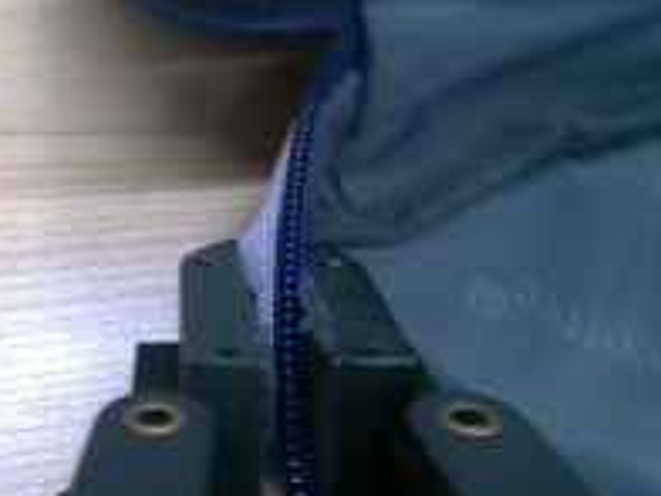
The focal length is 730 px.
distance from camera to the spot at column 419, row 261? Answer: approximately 5.5 inches
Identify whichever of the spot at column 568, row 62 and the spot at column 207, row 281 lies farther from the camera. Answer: the spot at column 568, row 62
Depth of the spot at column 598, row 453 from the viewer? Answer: approximately 4.8 inches
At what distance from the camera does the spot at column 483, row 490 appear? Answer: approximately 2.6 inches
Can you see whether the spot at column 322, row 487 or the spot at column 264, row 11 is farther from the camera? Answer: the spot at column 264, row 11
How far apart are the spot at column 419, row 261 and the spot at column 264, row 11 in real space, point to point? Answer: approximately 2.0 inches
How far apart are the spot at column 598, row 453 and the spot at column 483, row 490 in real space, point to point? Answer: approximately 2.5 inches
